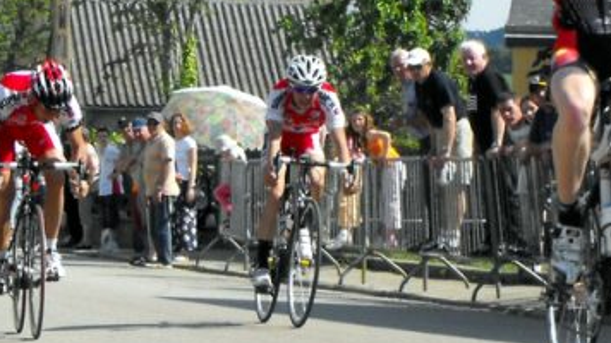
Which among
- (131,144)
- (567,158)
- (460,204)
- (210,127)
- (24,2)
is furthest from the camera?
(24,2)

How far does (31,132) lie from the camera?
15.0 metres

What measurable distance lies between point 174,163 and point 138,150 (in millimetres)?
2215

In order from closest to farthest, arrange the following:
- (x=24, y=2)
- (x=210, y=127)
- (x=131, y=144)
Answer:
1. (x=131, y=144)
2. (x=210, y=127)
3. (x=24, y=2)

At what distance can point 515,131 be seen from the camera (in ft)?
64.9

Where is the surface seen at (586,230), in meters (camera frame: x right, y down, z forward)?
(1.22, 0.26, 9.91)

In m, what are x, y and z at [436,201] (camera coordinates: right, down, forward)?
(1.15, 0.26, 19.91)

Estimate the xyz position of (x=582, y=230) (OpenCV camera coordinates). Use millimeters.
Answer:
(1209, 258, 9938)

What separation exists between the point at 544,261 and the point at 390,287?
11.1ft

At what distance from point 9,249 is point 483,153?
615cm

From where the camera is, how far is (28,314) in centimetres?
1454

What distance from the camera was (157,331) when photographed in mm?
13911

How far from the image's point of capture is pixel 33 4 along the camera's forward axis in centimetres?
7309

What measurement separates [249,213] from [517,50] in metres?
18.4

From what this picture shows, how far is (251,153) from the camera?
3541cm

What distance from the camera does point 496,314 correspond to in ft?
54.3

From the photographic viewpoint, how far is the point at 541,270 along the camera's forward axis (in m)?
19.0

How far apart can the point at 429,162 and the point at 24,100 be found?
5.92 meters

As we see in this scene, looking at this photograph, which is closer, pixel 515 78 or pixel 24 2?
pixel 515 78

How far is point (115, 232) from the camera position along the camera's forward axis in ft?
106

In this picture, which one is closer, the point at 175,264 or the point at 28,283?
the point at 28,283

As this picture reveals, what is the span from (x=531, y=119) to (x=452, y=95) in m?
0.74

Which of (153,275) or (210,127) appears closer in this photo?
(153,275)
